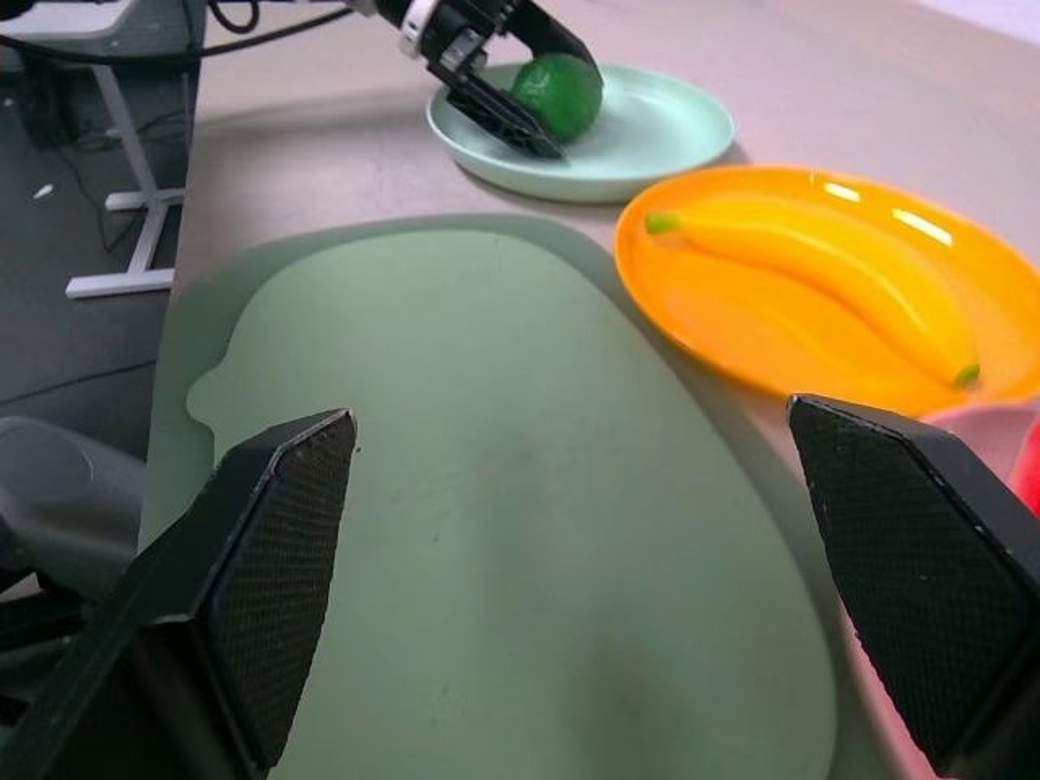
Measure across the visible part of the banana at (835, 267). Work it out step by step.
Physical span: about 14.3 cm
Edge pixels: (703, 200), (972, 337)
Span in pixels = sqrt((972 - 703)^2 + (337 - 200)^2) = 302 px
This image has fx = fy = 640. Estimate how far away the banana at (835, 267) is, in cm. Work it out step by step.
Depth = focal length * physical span / span in pixels = 640 * 14.3 / 302 = 30.3 cm
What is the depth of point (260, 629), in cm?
6.5
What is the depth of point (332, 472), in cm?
9.1
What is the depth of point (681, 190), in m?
0.34
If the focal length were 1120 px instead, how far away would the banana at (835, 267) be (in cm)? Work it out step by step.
Depth = focal length * physical span / span in pixels = 1120 * 14.3 / 302 = 53.0 cm
